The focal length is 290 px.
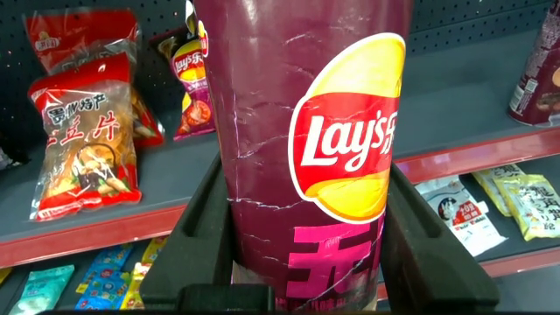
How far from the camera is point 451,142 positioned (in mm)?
375

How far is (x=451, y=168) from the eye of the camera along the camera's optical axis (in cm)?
37.3

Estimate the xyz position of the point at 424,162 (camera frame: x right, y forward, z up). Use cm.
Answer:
(18.8, 36.6, -0.2)

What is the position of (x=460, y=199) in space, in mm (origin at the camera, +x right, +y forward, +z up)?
(469, 732, -100)

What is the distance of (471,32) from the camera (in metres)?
0.593

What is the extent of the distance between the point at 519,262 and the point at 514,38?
19.98 inches

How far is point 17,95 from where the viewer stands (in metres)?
0.576

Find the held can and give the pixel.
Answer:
(305, 131)

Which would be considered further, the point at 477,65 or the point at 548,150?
the point at 477,65

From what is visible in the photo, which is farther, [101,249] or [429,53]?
[101,249]

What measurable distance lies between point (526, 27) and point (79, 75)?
0.884 m

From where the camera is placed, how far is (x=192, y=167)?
0.450 metres

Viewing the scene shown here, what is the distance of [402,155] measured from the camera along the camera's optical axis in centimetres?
37.3

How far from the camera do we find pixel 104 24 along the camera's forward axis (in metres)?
0.505

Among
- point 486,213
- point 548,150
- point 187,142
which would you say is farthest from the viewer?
point 486,213

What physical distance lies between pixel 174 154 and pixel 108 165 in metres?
0.105

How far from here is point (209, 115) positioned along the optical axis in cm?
49.1

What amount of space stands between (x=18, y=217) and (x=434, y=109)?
684mm
